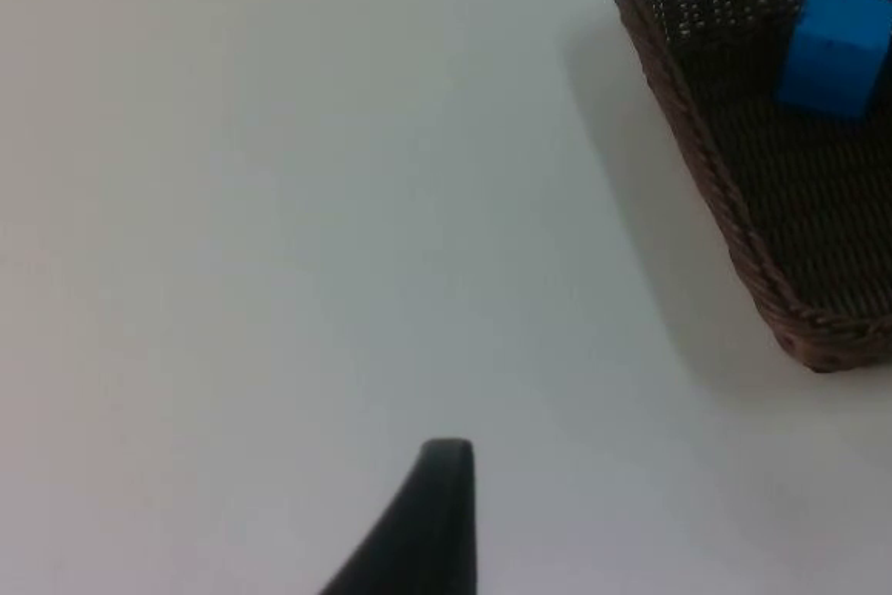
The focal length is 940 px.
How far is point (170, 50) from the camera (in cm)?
63.8
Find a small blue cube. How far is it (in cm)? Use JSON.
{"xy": [840, 43], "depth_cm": 50.8}
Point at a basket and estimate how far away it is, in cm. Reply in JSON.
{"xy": [851, 221], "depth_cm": 49.7}
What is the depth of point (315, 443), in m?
0.441
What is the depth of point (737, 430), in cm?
43.6
